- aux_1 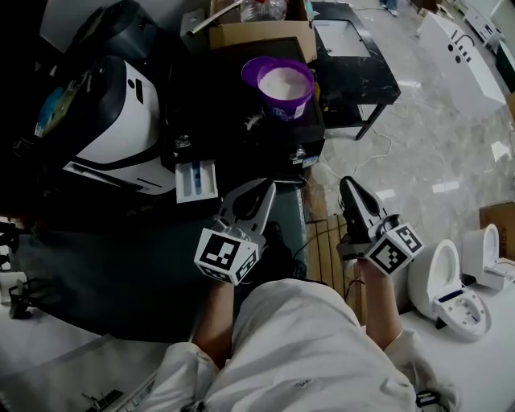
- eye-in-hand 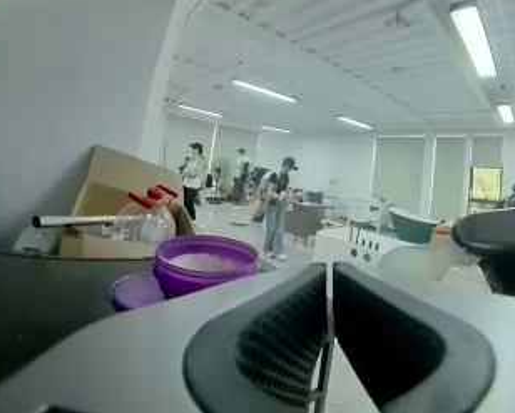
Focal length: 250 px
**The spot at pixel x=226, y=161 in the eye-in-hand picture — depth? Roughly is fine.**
5.6 m.

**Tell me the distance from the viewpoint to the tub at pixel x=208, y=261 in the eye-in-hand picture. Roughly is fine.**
0.5 m.

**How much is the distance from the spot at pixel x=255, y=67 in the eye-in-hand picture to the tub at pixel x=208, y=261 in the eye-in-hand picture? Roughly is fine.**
3.6 m.

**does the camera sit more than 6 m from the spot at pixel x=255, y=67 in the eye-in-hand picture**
No.

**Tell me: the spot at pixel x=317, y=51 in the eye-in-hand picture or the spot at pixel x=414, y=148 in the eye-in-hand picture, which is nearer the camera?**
The spot at pixel x=317, y=51 in the eye-in-hand picture.

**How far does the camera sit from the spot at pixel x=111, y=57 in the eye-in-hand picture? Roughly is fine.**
1.3 m.

